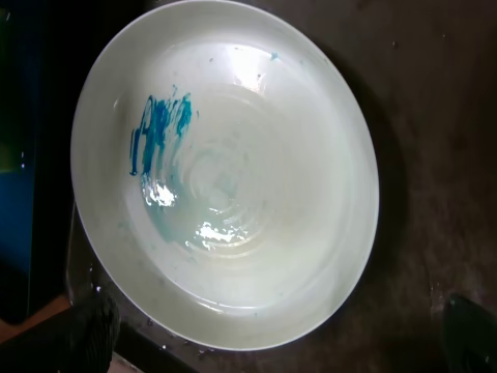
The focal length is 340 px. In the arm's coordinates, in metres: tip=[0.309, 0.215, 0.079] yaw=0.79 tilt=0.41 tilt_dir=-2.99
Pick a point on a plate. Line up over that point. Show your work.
Plate: pixel (226, 184)
Going straight down, the gripper lands at: (331, 228)
Error right in the image ≈ -0.062 m
Error up in the image ≈ 0.016 m
Image right, in the arm's axes = (cos(yaw), sin(yaw)) = (cos(0.79), sin(0.79)) = (0.704, 0.710)
Image up, in the arm's axes = (-sin(yaw), cos(yaw)) = (-0.710, 0.704)
Move = error right × image right + error up × image up = -0.062 × (0.704, 0.710) + 0.016 × (-0.710, 0.704) = (-0.055, -0.033) m
New position = tip + move = (0.309, 0.215) + (-0.055, -0.033) = (0.254, 0.182) m
Length of the move = √((-0.055)² + (-0.033)²) = 0.064 m
Lined up to begin with (within 0.02 m)? 0.064 ≥ 0.02, so no
